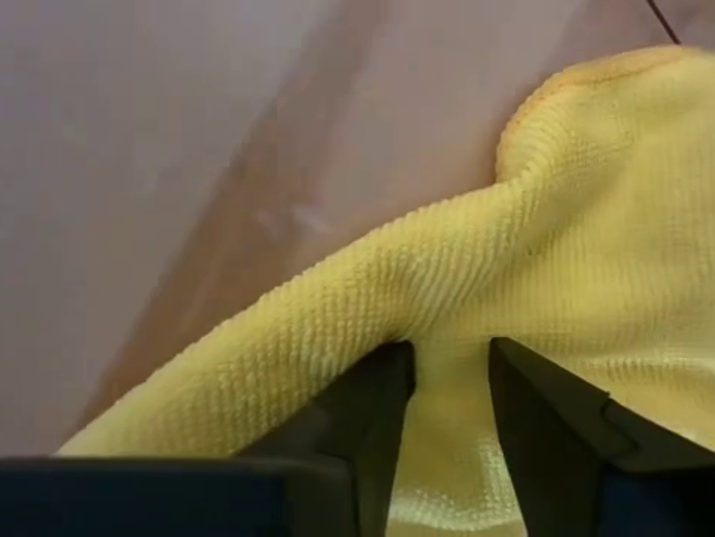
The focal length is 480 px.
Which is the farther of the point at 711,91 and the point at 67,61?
the point at 711,91

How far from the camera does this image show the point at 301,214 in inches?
3.34

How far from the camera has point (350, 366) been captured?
90mm

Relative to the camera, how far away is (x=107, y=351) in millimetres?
80

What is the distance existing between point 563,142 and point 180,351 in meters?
0.083

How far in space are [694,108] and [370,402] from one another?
9.7 cm

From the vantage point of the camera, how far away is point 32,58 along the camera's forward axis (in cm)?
6.8

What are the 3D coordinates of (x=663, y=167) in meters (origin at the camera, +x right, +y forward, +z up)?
(0.069, 0.103, 0.023)

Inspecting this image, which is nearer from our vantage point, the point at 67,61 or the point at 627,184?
the point at 67,61

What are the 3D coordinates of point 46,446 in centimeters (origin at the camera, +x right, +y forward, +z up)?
(-5.0, 8.2, -2.9)

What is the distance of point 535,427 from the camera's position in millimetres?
74

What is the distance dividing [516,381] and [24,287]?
0.260 feet

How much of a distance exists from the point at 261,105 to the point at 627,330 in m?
0.090

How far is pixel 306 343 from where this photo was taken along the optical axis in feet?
0.279

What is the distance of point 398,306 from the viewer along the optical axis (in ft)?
0.302

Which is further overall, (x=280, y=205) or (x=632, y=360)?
(x=632, y=360)

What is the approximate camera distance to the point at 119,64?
0.071 metres
